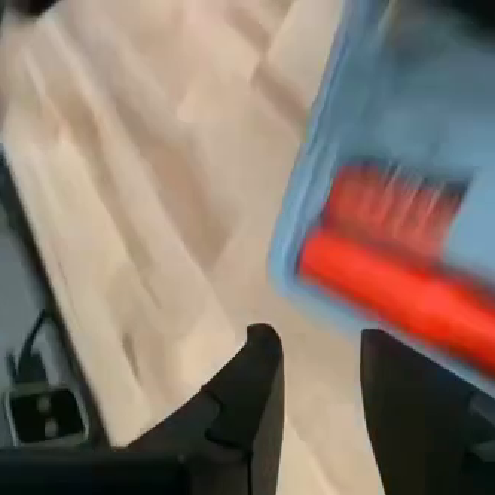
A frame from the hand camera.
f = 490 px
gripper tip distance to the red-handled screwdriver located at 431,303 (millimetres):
40
